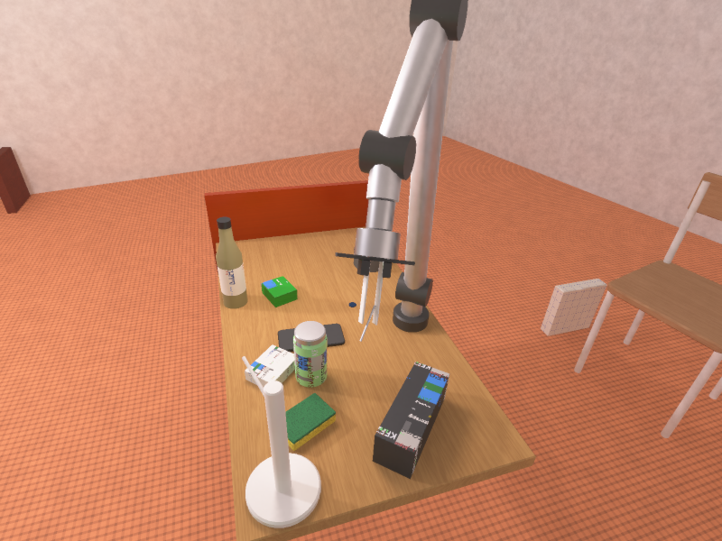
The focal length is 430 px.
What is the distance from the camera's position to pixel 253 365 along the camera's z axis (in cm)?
87.1

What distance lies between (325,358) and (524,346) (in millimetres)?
1461

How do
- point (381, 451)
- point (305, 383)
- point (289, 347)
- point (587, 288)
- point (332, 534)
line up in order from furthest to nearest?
1. point (587, 288)
2. point (332, 534)
3. point (289, 347)
4. point (305, 383)
5. point (381, 451)

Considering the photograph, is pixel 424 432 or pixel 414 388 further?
pixel 414 388

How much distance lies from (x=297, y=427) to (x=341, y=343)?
252 mm

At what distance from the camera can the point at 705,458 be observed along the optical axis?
1.550m

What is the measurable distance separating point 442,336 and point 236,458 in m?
0.519

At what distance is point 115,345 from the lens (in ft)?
6.288

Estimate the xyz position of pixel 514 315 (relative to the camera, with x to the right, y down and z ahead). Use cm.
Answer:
(79.9, 23.2, 222.0)

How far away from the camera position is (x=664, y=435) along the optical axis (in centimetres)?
161.4

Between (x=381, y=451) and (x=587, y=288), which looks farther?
(x=587, y=288)

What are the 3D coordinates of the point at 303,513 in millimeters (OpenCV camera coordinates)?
(-86, 364, 639)

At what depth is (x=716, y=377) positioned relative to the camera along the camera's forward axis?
1898 mm

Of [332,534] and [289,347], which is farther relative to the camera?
[332,534]

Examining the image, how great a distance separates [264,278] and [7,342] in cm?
152.7

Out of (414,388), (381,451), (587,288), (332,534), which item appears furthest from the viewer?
(587,288)

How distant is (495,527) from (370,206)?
3.870 feet

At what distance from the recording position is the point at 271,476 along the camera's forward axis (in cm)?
68.6

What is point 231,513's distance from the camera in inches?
52.04

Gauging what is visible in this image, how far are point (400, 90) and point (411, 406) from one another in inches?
20.30

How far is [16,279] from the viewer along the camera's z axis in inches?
90.90

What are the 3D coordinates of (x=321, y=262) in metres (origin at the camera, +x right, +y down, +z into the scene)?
(-0.116, -0.023, 1.265)

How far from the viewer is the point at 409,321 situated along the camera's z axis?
998mm
